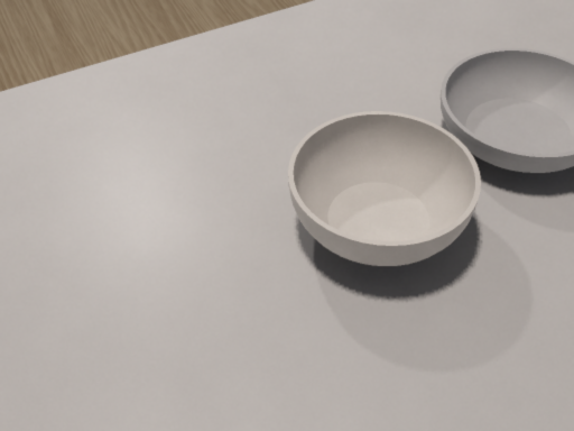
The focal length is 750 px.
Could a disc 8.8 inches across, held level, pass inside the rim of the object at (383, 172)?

no

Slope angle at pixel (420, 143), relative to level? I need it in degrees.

74

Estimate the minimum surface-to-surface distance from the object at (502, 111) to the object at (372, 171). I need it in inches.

0.8

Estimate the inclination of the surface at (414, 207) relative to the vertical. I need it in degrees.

90

